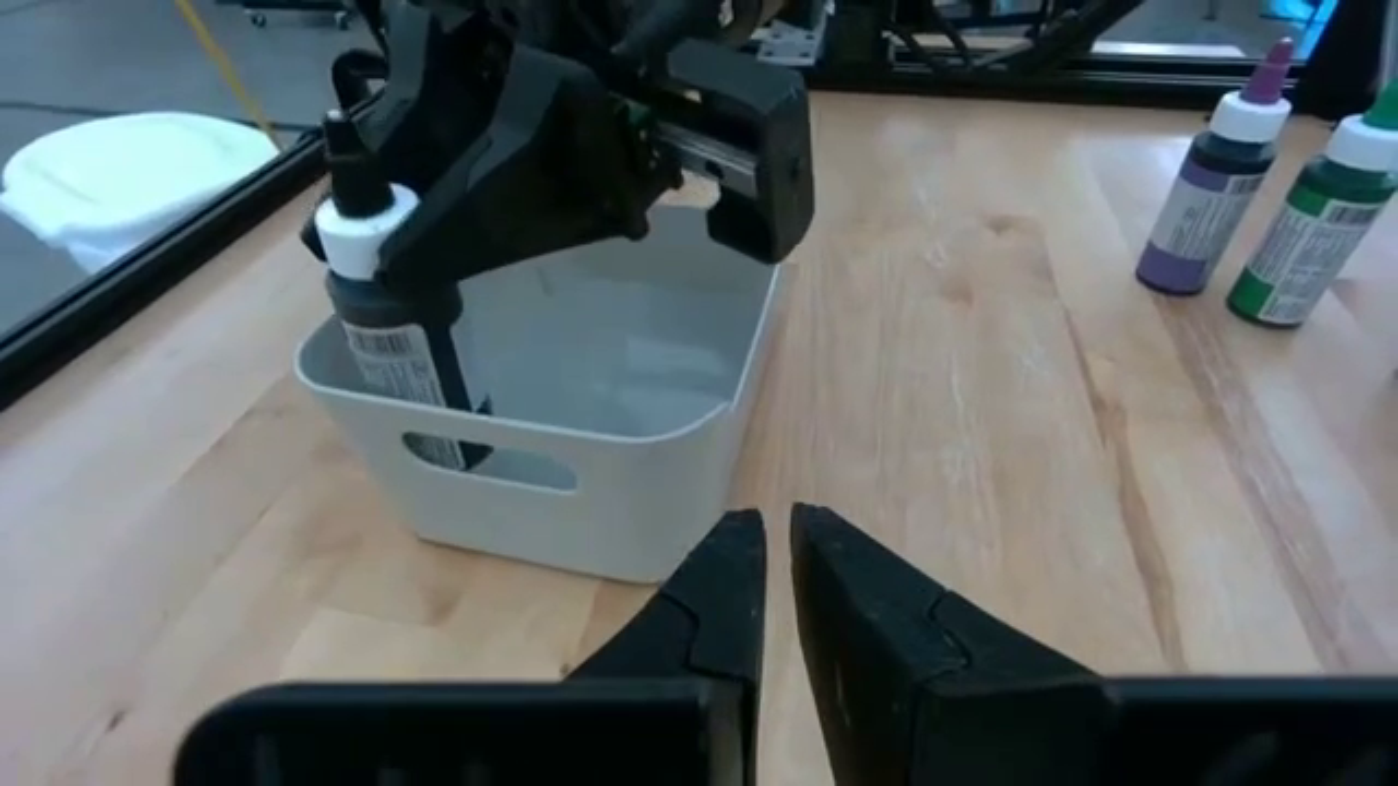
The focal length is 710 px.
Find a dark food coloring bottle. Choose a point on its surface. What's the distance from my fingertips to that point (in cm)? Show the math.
Where the fingertips would meet: pixel (770, 525), depth ≈ 11.0 cm
Dark food coloring bottle: pixel (1230, 156), depth ≈ 32.4 cm
Ahead = object depth − fingertip depth = 32.4 − 11.0 = 21.4 cm
Right of the fingertips ≈ 23.4 cm
Down from the fingertips ≈ -13.3 cm
Straight-line distance = √(ahead² + right² + down²) = √(21.4² + 23.4² + (-13.3)²) = 34.4 cm
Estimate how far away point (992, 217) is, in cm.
43.8
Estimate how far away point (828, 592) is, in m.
0.083
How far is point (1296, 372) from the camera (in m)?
0.326
